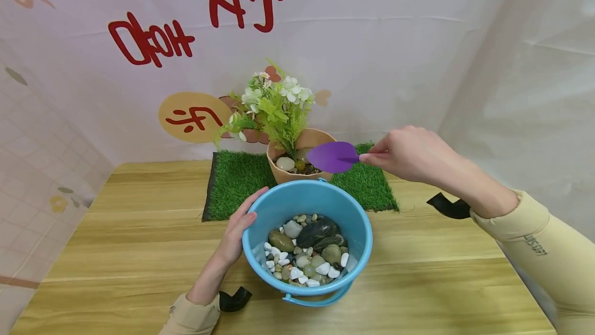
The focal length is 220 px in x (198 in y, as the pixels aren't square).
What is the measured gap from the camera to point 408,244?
0.53 m

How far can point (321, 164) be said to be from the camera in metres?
0.44

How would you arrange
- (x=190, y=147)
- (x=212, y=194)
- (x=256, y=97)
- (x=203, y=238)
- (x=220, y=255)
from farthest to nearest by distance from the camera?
(x=190, y=147) > (x=212, y=194) > (x=203, y=238) > (x=256, y=97) > (x=220, y=255)

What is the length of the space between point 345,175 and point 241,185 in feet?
0.98

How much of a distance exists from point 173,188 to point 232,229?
14.19 inches

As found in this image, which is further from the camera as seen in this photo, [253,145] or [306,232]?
[253,145]

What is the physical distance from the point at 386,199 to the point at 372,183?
62 mm

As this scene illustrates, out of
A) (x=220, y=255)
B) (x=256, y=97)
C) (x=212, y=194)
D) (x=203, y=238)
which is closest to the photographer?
(x=220, y=255)

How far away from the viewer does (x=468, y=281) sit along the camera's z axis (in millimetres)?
471

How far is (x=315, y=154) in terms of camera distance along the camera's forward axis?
453 mm

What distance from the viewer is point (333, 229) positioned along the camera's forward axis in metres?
0.47

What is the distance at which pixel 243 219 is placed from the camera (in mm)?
361

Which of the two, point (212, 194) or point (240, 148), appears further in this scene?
point (240, 148)

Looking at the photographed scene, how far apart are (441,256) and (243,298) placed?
44.3 centimetres

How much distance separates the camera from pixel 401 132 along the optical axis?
0.998 ft

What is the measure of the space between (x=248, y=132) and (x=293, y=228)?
33.7 centimetres

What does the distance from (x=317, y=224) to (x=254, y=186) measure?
0.23m

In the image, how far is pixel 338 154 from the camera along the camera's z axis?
17.11 inches

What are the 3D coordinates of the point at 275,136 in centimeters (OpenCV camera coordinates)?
(-4.9, -7.8, 50.7)

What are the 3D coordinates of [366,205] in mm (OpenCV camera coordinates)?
(181, 109, 592)

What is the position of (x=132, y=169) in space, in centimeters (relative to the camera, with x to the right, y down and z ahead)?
(-49.2, 0.7, 67.0)

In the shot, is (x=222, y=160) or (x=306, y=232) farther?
(x=222, y=160)

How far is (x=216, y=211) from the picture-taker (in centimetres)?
57.3
